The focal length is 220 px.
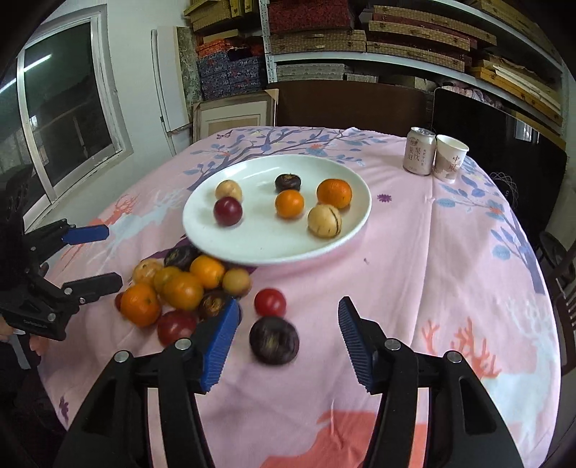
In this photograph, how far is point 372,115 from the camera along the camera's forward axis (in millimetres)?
955

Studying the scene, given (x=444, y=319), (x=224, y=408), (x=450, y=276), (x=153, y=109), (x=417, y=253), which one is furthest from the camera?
(x=153, y=109)

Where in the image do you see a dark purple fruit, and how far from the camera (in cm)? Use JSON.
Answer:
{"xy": [274, 339], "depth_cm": 16.2}

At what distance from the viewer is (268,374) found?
0.521ft

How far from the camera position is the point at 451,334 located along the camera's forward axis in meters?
0.156

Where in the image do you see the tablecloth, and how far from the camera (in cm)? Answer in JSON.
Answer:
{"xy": [414, 252], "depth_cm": 23.7}

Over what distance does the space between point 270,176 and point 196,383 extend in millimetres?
355

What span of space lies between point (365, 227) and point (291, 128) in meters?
0.492

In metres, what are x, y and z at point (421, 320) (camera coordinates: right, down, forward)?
(0.125, 0.071, 0.175)

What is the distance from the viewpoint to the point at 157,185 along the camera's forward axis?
42.5 cm

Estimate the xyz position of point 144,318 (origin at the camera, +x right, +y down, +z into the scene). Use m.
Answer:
(-0.141, 0.071, 0.174)

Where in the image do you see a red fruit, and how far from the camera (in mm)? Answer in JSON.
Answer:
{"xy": [270, 302], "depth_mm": 187}

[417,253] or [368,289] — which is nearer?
[368,289]

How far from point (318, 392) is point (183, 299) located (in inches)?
5.44

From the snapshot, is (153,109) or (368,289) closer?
(368,289)

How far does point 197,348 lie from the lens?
0.249 feet

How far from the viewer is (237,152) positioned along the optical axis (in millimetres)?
518

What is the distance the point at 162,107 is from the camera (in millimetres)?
1086

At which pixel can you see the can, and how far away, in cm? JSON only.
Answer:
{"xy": [419, 151], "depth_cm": 34.9}

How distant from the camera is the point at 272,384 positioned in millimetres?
152

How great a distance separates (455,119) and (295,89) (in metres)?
0.867
